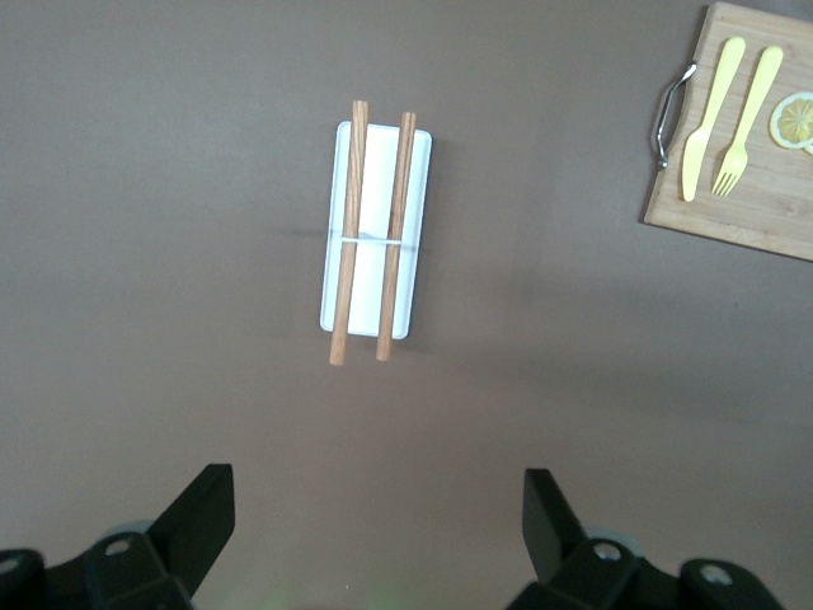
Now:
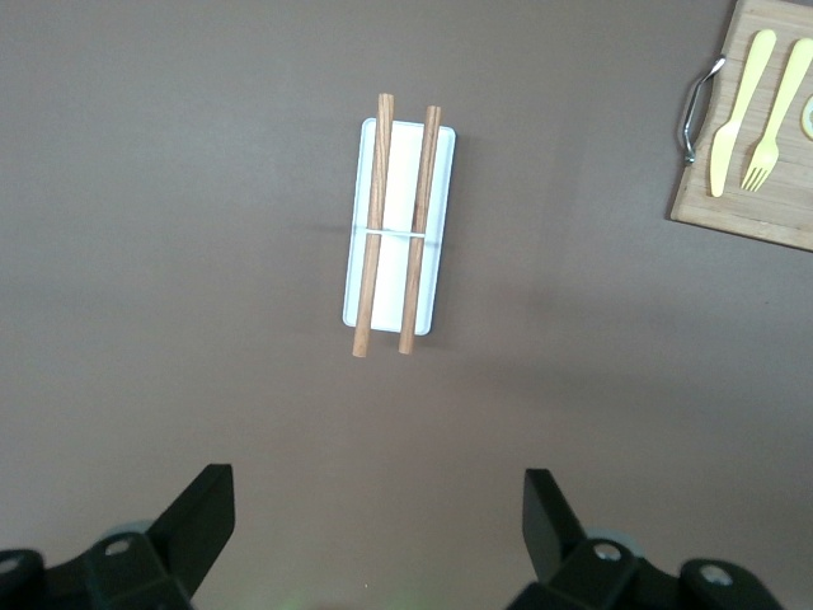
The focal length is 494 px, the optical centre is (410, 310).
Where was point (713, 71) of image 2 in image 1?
[685, 78]
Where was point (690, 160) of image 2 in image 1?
[663, 165]
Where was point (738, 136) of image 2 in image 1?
[709, 142]
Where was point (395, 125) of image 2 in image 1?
[371, 130]
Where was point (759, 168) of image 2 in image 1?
[729, 173]
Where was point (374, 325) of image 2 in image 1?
[351, 331]
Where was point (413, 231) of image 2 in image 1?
[389, 239]
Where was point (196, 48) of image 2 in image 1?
[165, 48]
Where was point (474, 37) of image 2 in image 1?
[450, 40]
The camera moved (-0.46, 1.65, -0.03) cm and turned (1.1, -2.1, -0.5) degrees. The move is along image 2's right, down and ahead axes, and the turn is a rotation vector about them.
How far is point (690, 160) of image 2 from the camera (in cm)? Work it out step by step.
Match in image 1: (663, 165)
Lens distortion: small
Corrected for the turn = (663, 165) rotated by (-1.1, 2.1, 0.5) degrees = (686, 175)
Disparity in y = 175 - 160 = 15 px
Pixels from centre = 175 - 310 = -135 px
Depth = (focal length * move down - pixels from centre * move ahead) / disparity = (494 * 1.65 - (-135) * (-0.03)) / 15 = (815.1 - 4.05) / 15 = 811.05 / 15 = 54.1 cm
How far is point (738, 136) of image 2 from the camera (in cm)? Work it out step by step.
Match in image 1: (709, 142)
Lens distortion: small
Corrected for the turn = (709, 142) rotated by (-1.1, 2.1, 0.5) degrees = (734, 151)
Disparity in y = 151 - 136 = 15 px
Pixels from centre = 151 - 310 = -159 px
Depth = (focal length * move down - pixels from centre * move ahead) / disparity = (494 * 1.65 - (-159) * (-0.03)) / 15 = (815.1 - 4.77) / 15 = 810.33 / 15 = 54.0 cm
